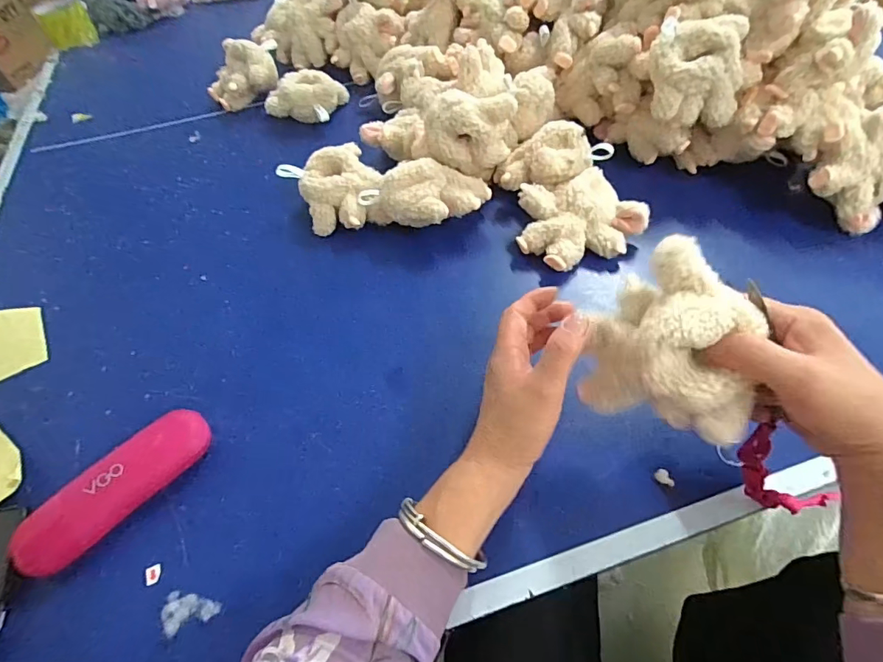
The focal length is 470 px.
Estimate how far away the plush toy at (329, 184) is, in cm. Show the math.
Edge pixels: (314, 151), (363, 226)
True size ≈ 10.7 cm
Size in the image = √((363 − 314)² + (226 − 151)²) = 90 px
Distance from the camera = focal length × true size / size in the image = 470 × 10.7 / 90 = 55.9 cm
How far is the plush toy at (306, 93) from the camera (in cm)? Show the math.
Edge pixels: (265, 98), (349, 98)
True size ≈ 12.6 cm
Size in the image = 349 − 265 = 84 px
Distance from the camera = focal length × true size / size in the image = 470 × 12.6 / 84 = 70.5 cm
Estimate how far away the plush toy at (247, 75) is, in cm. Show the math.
Edge pixels: (240, 38), (240, 110)
True size ≈ 11.4 cm
Size in the image = 110 − 38 = 72 px
Distance from the camera = focal length × true size / size in the image = 470 × 11.4 / 72 = 74.4 cm
